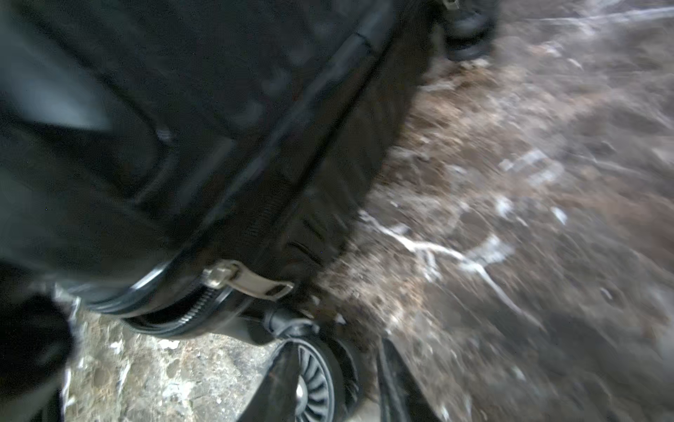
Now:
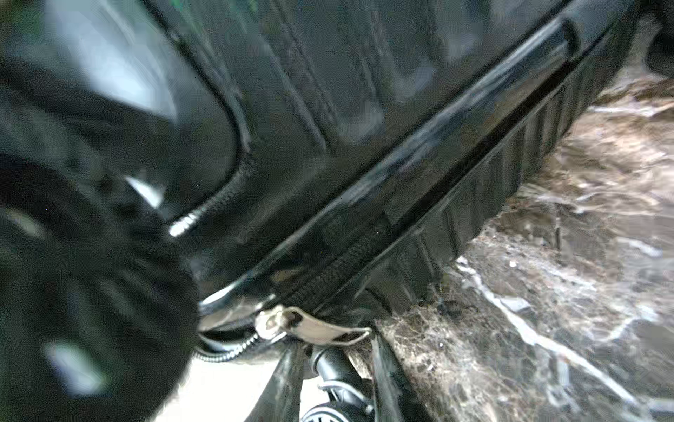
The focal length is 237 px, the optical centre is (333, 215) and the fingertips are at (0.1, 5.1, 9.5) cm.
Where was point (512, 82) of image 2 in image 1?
[341, 78]
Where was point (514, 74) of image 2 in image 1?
[340, 70]
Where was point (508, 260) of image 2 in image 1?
[391, 202]
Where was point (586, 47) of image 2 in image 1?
[382, 51]
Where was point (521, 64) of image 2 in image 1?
[341, 64]
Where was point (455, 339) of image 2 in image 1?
[369, 268]
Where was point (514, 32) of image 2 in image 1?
[330, 46]
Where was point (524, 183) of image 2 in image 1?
[390, 146]
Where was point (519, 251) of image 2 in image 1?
[397, 194]
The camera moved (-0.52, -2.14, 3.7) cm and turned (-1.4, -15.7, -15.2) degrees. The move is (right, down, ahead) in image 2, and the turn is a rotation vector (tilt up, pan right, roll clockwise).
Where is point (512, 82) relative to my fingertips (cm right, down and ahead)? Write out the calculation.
Same point in image 1: (341, 78)
Lens distortion: small
Corrected for the turn = (341, 78) rotated by (1.4, 15.7, 15.2) degrees = (449, 77)
Parallax in x = 449 - 512 = -63 px
Pixels from centre = 449 - 333 = 116 px
Depth = (focal length * move right - pixels from centre * move ahead) / parallax = (237 * (-0.52) - 116 * 3.7) / (-63) = (-123.24 - 429.2) / (-63) = -552.44 / (-63) = 8.8 cm
Right of the camera: about 6.7 cm
Down from the camera: about -4.6 cm
From the fingertips = (right, down, depth) - fingertips = (6.7, -4.6, 8.8) - (0.1, 5.1, 9.5) = (6.6, -9.7, -0.7) cm
Between the fingers? no
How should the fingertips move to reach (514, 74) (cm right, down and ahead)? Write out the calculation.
Same point in image 1: (340, 70)
Lens distortion: small
Corrected for the turn = (340, 70) rotated by (1.4, 15.7, 15.2) degrees = (450, 68)
Parallax in x = 450 - 514 = -64 px
Pixels from centre = 450 - 333 = 117 px
Depth = (focal length * move right - pixels from centre * move ahead) / parallax = (237 * (-0.52) - 117 * 3.7) / (-64) = (-123.24 - 432.9) / (-64) = -556.14 / (-64) = 8.7 cm
Right of the camera: about 6.7 cm
Down from the camera: about -4.9 cm
From the fingertips = (right, down, depth) - fingertips = (6.7, -4.9, 8.7) - (0.1, 5.1, 9.5) = (6.6, -10.0, -0.8) cm
Between the fingers? no
